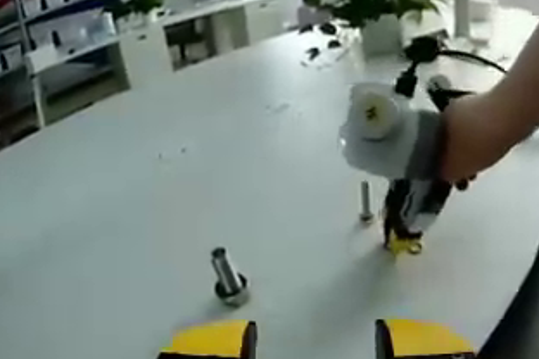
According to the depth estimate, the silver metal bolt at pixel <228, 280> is 342 millimetres from the camera.
